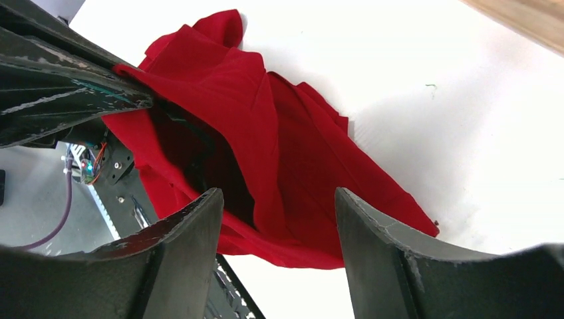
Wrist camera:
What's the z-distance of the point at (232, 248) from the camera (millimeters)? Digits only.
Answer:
344
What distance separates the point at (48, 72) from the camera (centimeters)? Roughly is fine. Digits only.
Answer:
12
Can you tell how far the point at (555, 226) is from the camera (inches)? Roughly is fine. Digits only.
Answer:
9
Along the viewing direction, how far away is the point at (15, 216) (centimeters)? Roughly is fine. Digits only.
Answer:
55
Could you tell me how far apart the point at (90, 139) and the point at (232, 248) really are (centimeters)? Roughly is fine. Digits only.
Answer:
30
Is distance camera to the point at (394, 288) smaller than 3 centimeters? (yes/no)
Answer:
no
